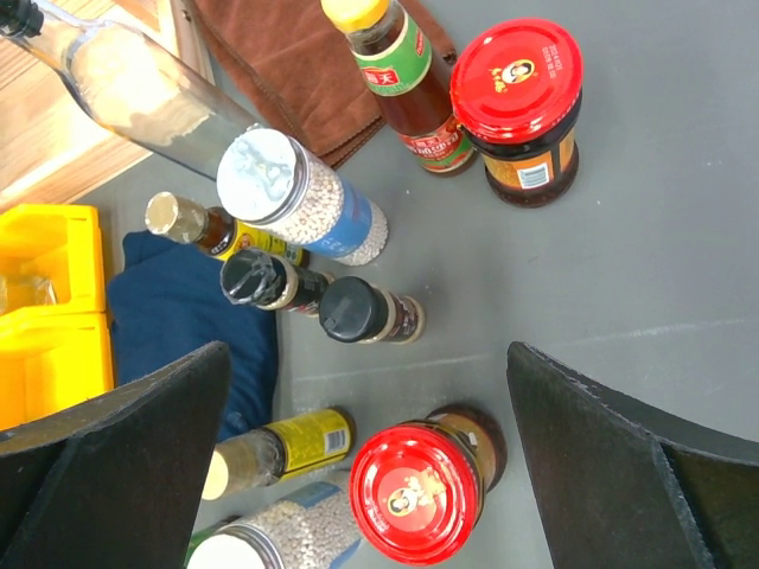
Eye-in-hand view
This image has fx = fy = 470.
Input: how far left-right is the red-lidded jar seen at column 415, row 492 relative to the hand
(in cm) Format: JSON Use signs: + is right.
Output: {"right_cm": 2.1}
